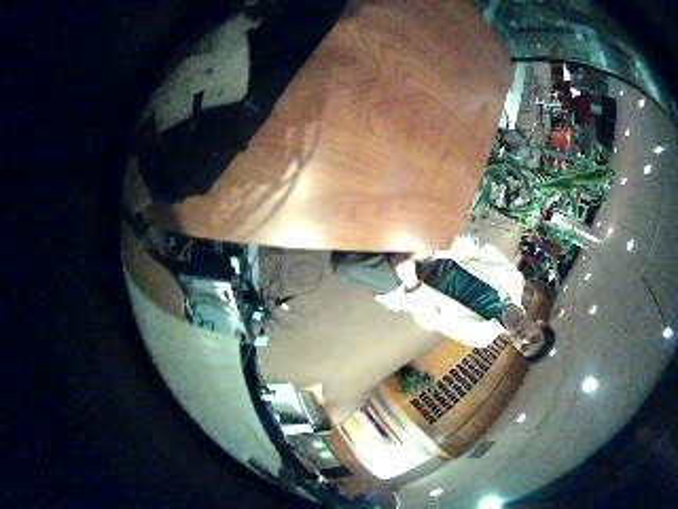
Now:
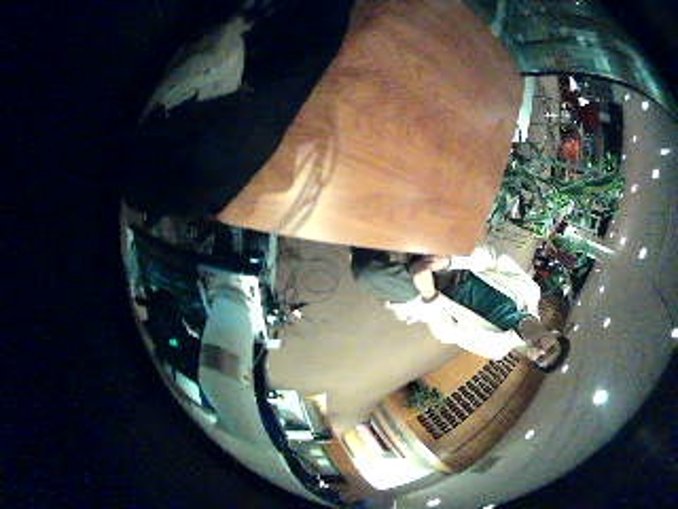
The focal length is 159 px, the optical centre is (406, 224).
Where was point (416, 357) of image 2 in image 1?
[405, 342]
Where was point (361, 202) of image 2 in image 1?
[323, 201]
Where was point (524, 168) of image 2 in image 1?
[510, 156]
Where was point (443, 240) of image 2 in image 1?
[421, 237]
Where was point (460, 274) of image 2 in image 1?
[443, 264]
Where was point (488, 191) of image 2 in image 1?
[469, 182]
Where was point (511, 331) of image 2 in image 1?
[494, 321]
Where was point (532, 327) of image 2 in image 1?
[515, 316]
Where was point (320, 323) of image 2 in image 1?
[308, 314]
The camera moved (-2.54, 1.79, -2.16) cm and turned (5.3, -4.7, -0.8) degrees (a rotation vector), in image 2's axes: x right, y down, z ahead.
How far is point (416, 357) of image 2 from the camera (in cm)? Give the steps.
In image 1: (405, 342)
Lens distortion: too large to triangulate
Estimated depth ≈ 231.3 cm
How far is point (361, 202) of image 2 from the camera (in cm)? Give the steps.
In image 1: (323, 201)
Lens distortion: too large to triangulate
Estimated depth ≈ 21.4 cm
